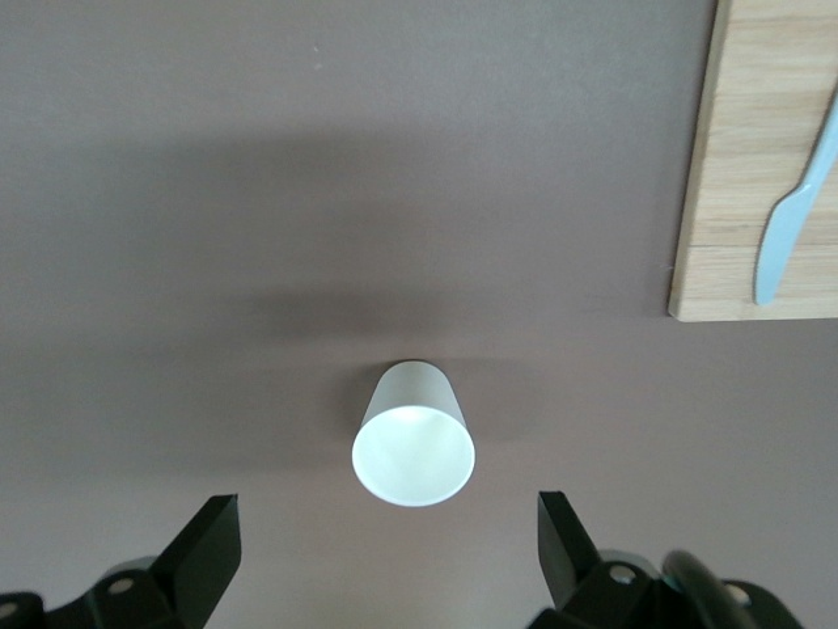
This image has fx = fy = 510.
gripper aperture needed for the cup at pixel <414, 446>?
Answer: about 7.4 cm
